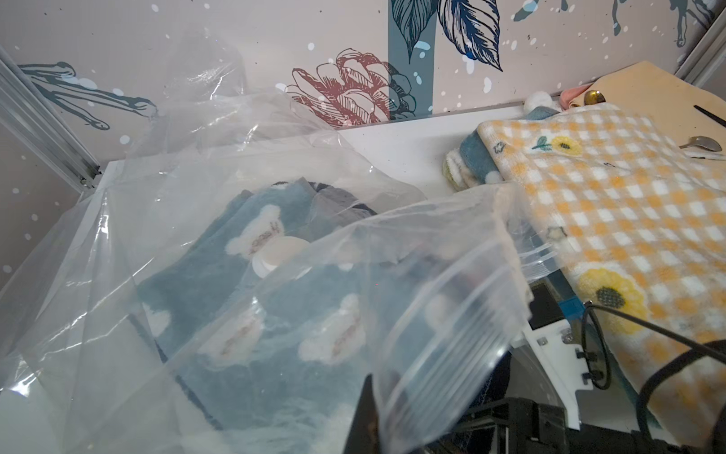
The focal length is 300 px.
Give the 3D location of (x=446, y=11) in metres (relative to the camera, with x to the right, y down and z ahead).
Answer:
(0.138, -0.332, 0.474)

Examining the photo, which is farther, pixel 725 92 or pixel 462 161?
pixel 725 92

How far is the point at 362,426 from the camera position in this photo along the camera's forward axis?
74 mm

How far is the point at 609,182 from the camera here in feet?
1.107

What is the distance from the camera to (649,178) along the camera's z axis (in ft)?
1.098

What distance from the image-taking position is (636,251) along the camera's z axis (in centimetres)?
28.8

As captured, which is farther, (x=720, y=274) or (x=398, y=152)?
(x=398, y=152)

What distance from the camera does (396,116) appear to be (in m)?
0.591

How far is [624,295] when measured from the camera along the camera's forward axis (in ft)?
0.855

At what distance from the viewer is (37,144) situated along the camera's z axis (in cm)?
48.2

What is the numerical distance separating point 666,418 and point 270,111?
1.977ft

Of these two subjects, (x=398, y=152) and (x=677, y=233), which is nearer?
(x=677, y=233)

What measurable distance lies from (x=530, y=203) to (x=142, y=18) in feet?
1.811

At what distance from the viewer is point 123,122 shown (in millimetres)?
517

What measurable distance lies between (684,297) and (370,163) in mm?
394

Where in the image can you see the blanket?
[286,319]

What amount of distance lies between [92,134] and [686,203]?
0.850 m

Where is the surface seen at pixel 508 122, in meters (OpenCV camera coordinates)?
(0.191, -0.128, 0.379)
